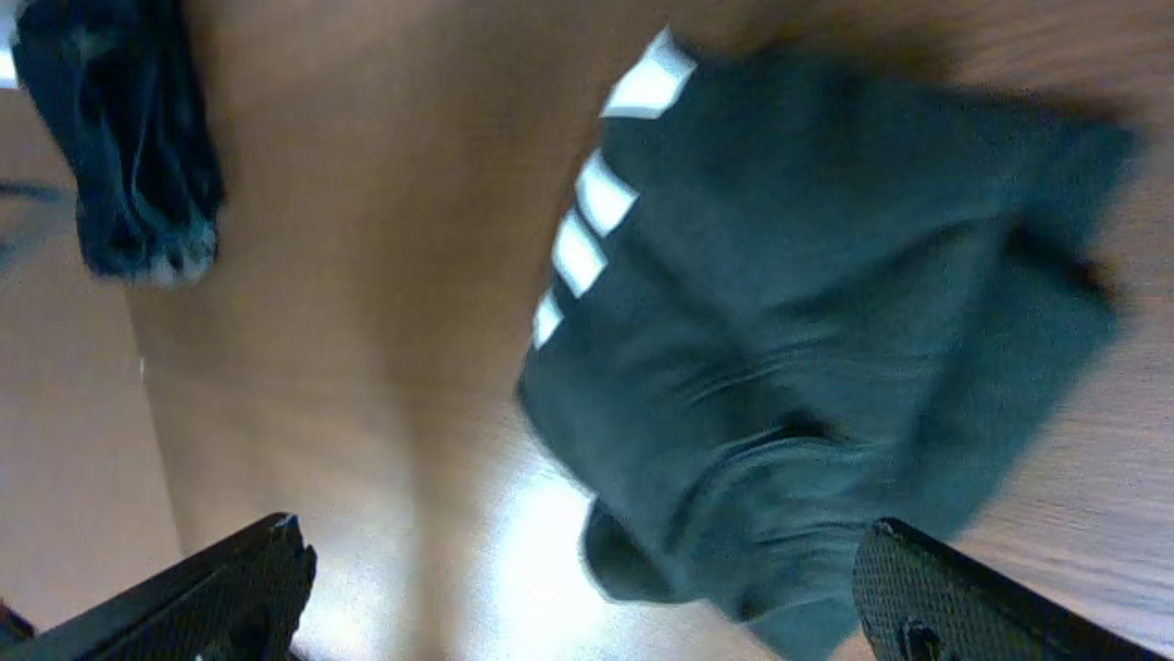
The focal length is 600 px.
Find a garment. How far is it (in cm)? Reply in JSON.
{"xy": [826, 318], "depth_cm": 18.1}
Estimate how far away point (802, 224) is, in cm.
17.8
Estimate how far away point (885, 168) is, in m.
0.166
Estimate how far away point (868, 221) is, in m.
0.169
